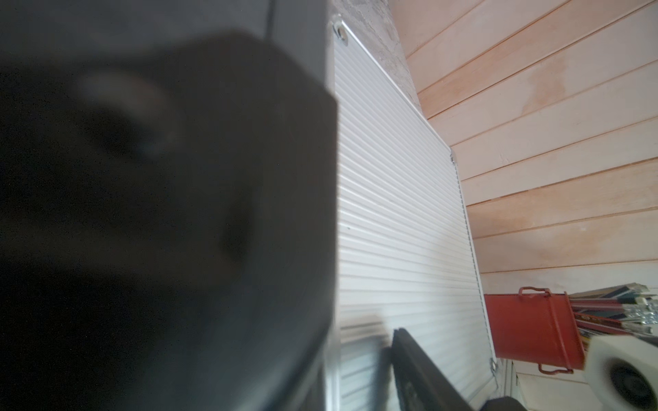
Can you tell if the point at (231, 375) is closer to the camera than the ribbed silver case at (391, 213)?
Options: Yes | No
Yes
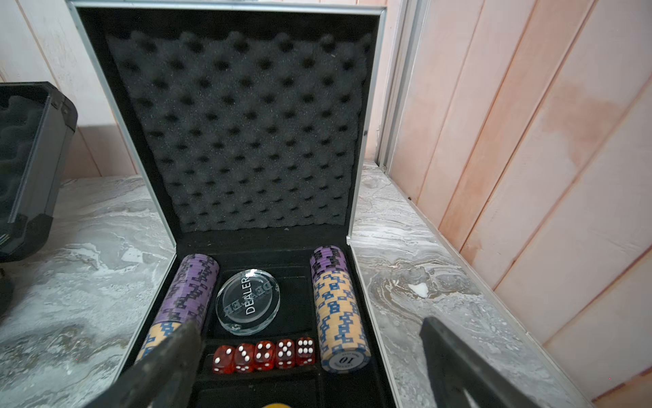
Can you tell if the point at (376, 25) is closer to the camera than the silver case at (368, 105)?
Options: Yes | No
Yes
